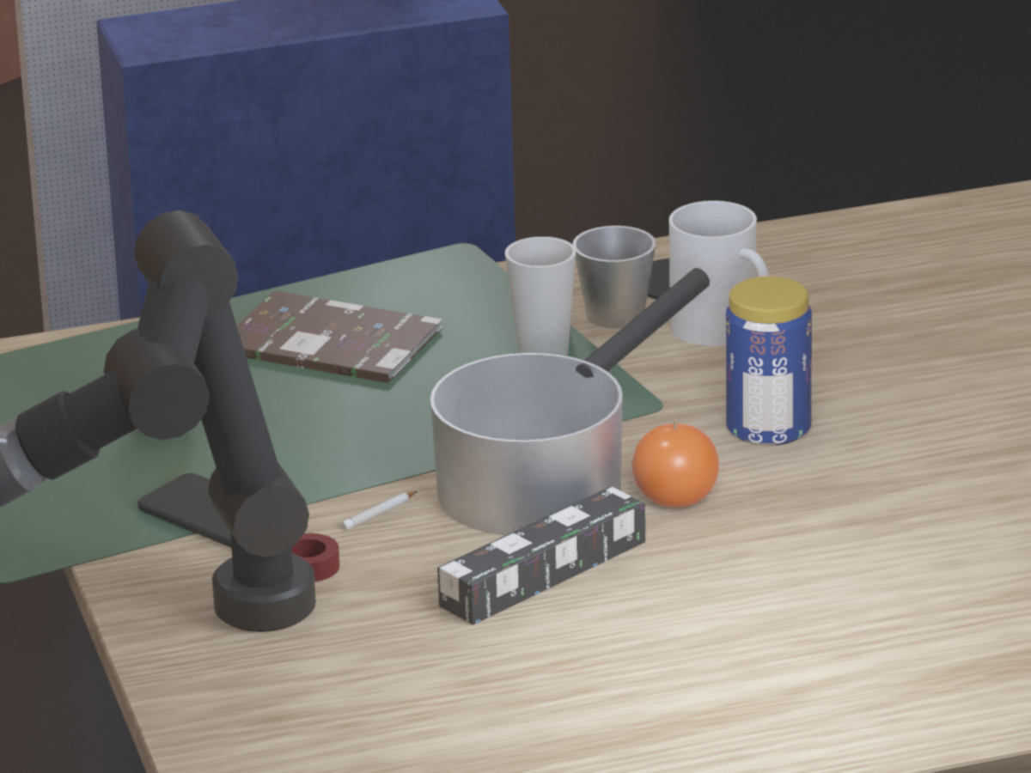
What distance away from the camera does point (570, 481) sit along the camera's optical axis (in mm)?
3578

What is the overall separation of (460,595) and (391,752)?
0.706 ft

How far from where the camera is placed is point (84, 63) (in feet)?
18.378

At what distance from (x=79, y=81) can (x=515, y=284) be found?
1.895 meters

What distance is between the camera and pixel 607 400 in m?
3.666

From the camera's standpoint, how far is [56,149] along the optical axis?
564.5 cm

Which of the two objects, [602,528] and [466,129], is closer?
[602,528]

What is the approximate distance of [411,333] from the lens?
393.1 cm

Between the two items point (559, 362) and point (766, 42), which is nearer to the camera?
point (559, 362)

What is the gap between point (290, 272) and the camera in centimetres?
541.4

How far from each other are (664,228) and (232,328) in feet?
10.064

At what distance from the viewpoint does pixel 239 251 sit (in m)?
5.378

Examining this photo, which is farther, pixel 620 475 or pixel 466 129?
pixel 466 129

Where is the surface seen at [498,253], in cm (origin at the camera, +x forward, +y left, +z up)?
(549.2, 2.2, 17.8)

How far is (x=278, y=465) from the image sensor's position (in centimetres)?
346.8

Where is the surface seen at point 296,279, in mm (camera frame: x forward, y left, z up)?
(5421, 290, 142)

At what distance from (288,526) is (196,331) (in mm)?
227
